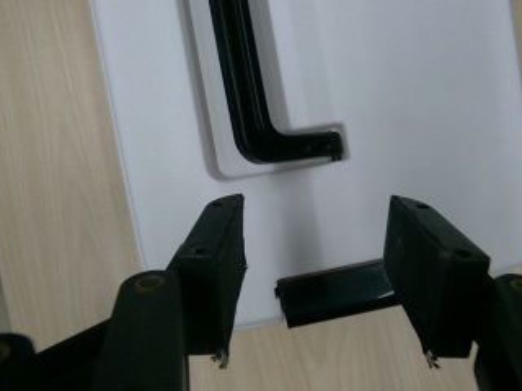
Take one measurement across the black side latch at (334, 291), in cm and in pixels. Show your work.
True size ≈ 2.0 cm
Endpoints: (330, 270), (340, 316)
Size in the image = √((340 - 330)² + (316 - 270)²) = 47 px
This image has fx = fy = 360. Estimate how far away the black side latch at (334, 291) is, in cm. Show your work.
Distance from the camera = focal length × true size / size in the image = 360 × 2.0 / 47 = 15.3 cm
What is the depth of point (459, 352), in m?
0.08
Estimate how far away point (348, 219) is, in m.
0.15
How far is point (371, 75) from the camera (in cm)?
15.0
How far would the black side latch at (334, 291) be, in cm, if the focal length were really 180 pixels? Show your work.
Distance from the camera = focal length × true size / size in the image = 180 × 2.0 / 47 = 7.7 cm
